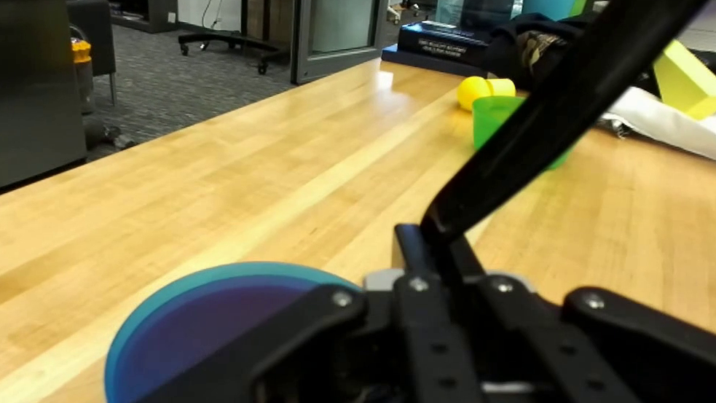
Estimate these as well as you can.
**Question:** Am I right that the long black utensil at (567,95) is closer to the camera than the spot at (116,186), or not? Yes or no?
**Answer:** Yes

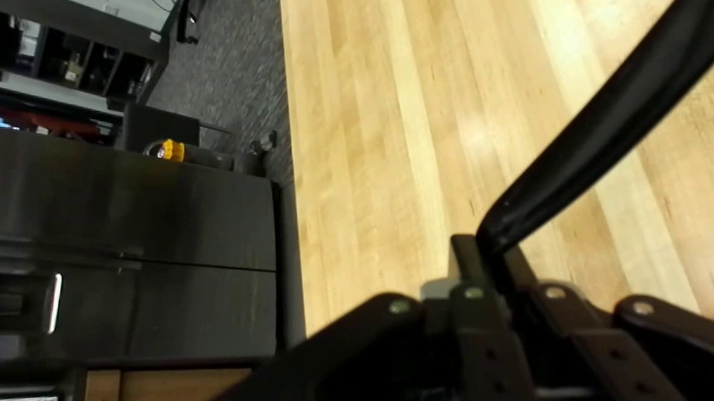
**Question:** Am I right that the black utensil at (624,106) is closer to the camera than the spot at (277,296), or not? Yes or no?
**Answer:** Yes

